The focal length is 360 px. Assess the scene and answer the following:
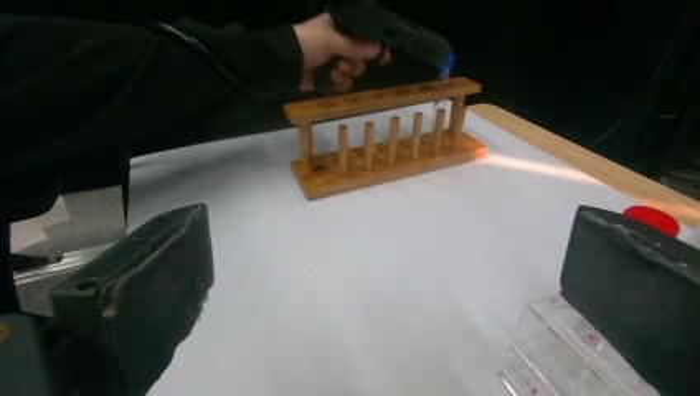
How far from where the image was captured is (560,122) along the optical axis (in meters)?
1.429

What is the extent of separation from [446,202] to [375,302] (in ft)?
0.510

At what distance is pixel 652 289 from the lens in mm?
67

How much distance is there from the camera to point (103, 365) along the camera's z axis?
5.6cm

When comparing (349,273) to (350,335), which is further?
(349,273)

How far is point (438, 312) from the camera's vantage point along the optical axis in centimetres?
27.1

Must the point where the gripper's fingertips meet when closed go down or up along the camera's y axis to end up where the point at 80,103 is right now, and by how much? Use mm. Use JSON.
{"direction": "up", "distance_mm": 85}

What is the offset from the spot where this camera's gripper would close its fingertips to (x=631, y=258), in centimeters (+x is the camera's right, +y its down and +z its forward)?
(4.7, 0.5, -4.2)

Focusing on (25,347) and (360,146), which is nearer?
(25,347)

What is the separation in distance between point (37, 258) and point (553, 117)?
1962 mm

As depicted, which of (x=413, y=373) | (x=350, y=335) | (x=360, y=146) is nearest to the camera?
(x=413, y=373)

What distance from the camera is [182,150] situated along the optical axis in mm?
485

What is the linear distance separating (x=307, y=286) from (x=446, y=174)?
0.227m

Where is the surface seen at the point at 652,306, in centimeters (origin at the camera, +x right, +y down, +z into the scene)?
(5.7, 2.0, 6.7)

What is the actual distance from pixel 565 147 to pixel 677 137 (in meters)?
1.135

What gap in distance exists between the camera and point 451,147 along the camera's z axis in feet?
1.460

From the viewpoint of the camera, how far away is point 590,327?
0.590 ft

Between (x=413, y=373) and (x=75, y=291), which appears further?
(x=413, y=373)

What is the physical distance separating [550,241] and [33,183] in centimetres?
50.0

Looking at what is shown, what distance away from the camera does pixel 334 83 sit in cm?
41.5

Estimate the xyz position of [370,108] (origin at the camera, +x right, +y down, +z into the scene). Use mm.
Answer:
(23, -98, 392)

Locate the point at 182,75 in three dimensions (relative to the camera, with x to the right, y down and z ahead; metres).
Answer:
(-0.154, -0.113, 0.329)

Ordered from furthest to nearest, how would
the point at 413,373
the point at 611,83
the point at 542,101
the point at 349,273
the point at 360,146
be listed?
1. the point at 542,101
2. the point at 611,83
3. the point at 360,146
4. the point at 349,273
5. the point at 413,373

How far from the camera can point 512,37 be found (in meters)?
1.395

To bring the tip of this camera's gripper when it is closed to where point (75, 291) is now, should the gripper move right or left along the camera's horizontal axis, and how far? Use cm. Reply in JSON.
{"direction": "left", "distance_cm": 5.0}

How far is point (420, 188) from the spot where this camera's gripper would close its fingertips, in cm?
30.1

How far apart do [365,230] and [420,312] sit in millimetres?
103
